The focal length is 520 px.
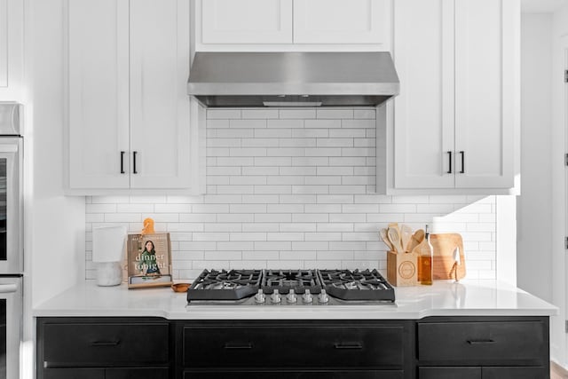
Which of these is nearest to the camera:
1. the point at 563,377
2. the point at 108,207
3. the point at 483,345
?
the point at 483,345

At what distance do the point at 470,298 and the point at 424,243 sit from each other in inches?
16.1

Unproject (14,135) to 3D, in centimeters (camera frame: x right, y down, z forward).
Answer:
(-113, -23, 218)

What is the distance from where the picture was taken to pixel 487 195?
9.09ft

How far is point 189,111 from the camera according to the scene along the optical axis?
254 cm

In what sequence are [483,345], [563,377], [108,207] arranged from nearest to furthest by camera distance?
[483,345], [108,207], [563,377]

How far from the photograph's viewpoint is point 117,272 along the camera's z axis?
2.72 meters

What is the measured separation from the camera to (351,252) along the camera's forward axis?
290 cm

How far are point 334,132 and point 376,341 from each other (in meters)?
1.18

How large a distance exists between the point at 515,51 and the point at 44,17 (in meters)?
2.20

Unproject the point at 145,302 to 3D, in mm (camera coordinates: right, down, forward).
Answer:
(-623, 509, 2350)

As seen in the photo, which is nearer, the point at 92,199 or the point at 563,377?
the point at 92,199

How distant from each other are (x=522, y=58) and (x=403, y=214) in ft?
6.32

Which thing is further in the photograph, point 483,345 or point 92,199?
point 92,199

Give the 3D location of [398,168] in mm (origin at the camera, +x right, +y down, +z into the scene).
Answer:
(557, -103, 2520)

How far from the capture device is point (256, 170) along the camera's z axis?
9.46ft

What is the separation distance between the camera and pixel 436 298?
239 centimetres

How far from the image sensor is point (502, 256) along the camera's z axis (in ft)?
9.39

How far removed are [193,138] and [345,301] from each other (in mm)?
1065

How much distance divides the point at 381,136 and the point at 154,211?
130 cm

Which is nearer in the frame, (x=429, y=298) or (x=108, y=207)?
(x=429, y=298)

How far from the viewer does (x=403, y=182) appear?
2.52 m

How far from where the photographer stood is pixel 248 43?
8.20 feet
